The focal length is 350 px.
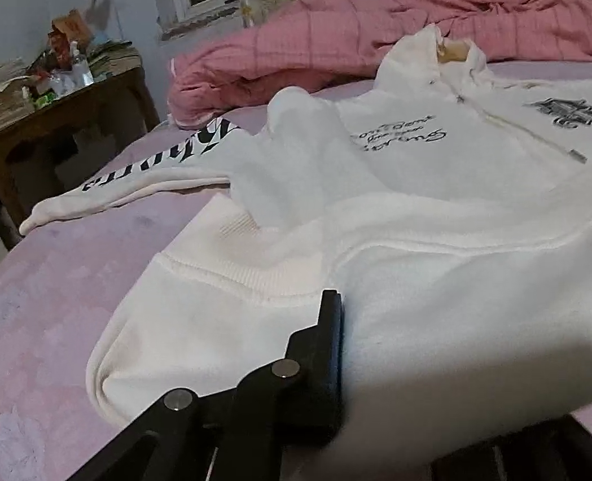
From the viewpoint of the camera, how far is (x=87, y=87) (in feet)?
3.37

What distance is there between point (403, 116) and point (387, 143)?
0.326ft

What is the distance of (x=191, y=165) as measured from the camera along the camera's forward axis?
1.299ft

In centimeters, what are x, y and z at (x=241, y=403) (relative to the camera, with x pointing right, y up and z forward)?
(-1.3, -3.5, 6.8)

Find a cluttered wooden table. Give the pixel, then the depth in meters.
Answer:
(62, 100), 0.916 meters

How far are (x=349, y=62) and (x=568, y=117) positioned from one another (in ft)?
1.55

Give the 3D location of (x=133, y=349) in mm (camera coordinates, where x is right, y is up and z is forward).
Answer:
(-74, -49, 139)

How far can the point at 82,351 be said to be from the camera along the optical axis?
19.1 cm

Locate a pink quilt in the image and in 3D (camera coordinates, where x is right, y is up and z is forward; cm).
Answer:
(407,12), at (25.8, 56.1, 68.8)

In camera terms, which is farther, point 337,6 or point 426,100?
point 337,6

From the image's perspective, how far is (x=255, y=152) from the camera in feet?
1.26

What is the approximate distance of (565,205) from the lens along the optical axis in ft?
0.53

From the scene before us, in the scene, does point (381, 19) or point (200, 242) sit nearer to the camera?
point (200, 242)

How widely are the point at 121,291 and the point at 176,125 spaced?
0.60m

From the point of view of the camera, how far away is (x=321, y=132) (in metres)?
0.35

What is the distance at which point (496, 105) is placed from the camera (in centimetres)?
36.1

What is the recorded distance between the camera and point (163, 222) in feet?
1.06

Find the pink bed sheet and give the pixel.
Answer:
(39, 316)

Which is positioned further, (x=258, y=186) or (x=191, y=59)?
(x=191, y=59)

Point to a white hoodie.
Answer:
[462, 243]

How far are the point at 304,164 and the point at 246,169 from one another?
0.07 meters
